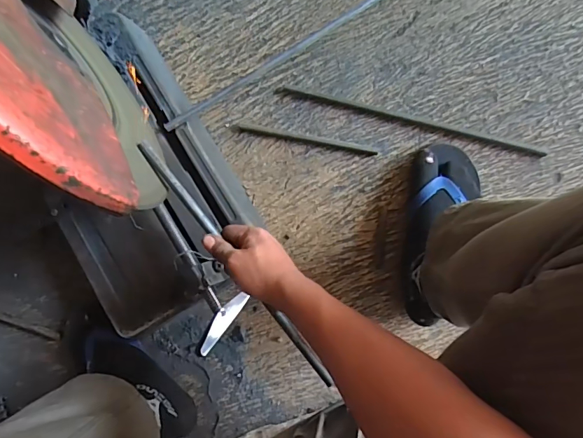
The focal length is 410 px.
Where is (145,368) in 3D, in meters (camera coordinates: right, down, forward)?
(-0.216, 0.223, 0.616)

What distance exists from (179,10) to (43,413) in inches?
24.09

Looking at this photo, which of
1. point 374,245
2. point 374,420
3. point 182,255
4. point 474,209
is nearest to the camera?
point 374,420

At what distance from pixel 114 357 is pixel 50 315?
0.160 meters

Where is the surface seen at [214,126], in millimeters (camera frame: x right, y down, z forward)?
(-125, -150, 670)

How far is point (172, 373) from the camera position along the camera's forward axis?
65.7 cm

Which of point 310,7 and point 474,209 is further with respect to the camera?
point 310,7

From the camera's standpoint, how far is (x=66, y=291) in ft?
2.183

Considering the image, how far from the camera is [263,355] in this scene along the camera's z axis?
2.113 feet

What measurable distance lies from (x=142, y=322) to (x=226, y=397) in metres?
0.179

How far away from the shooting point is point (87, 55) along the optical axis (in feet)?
1.572

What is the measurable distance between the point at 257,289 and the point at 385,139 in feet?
1.136

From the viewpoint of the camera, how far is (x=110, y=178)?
312mm

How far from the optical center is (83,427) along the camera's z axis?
1.438 ft

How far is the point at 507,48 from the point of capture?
61.1 cm

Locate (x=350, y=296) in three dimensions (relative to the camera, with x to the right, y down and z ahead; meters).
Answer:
(0.093, 0.119, 0.632)

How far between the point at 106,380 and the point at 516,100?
693mm

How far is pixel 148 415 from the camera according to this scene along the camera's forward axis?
541mm

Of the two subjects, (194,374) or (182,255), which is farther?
(194,374)

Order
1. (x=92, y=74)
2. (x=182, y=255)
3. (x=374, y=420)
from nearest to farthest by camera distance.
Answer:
(x=374, y=420) < (x=92, y=74) < (x=182, y=255)

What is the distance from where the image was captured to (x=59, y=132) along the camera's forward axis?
28.3 cm

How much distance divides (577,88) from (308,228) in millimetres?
447

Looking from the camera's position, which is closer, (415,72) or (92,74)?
(92,74)
